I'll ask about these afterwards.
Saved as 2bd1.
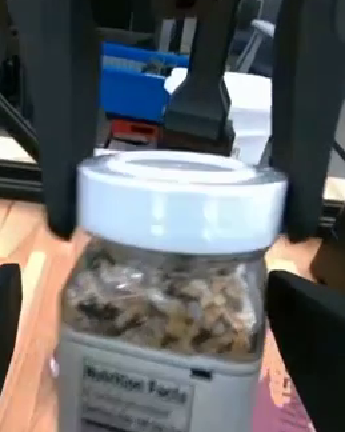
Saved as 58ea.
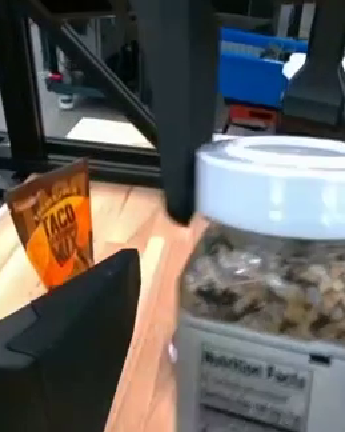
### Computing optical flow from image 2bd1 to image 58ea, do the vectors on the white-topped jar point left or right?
Right.

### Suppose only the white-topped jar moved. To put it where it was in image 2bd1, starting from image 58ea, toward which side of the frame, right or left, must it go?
Left.

